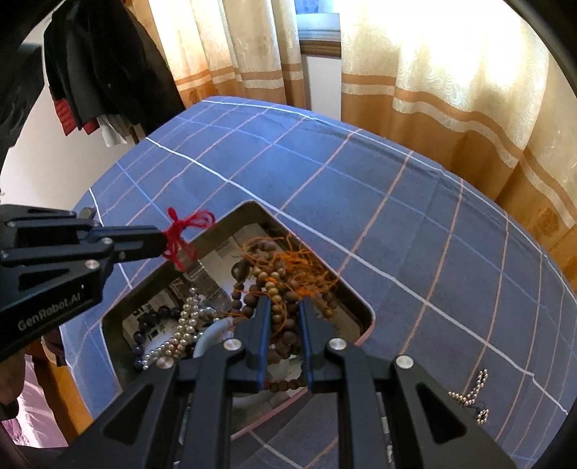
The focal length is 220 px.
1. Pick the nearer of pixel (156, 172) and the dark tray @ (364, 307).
The dark tray @ (364, 307).
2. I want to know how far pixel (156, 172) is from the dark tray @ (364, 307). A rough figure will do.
15 in.
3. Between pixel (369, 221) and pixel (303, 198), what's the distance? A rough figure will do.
3 in.
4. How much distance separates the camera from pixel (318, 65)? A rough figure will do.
23 in.
